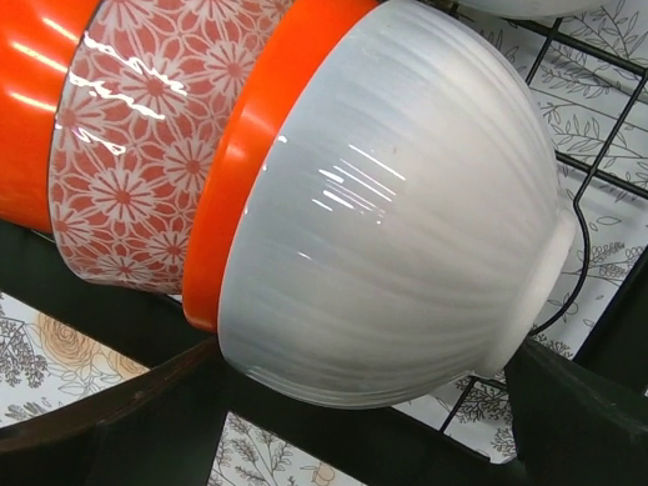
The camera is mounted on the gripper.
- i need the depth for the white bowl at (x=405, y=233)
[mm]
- 97 mm
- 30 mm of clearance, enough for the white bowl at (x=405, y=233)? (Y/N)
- N
